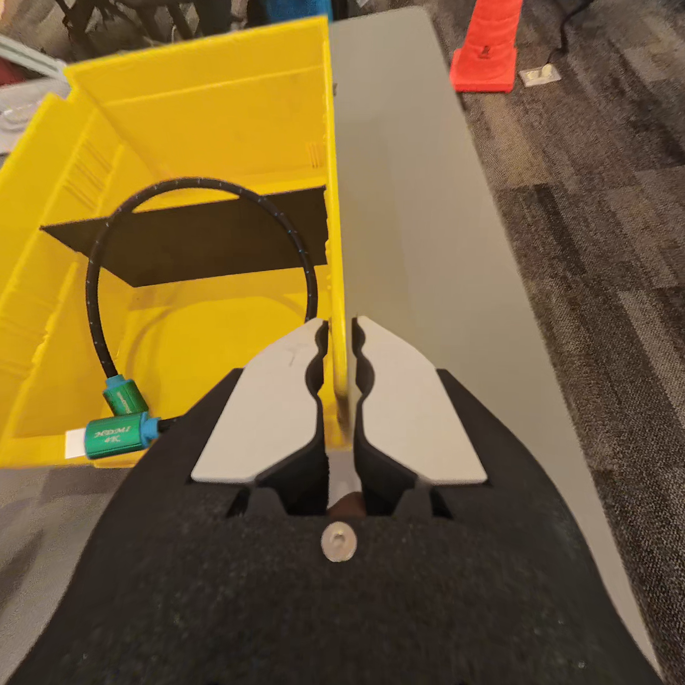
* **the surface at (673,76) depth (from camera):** 1236 millimeters
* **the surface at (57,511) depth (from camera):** 196 millimeters
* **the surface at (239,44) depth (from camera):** 218 millimeters
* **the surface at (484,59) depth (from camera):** 1283 millimeters
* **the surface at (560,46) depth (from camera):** 1410 millimeters
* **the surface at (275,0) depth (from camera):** 1404 millimeters
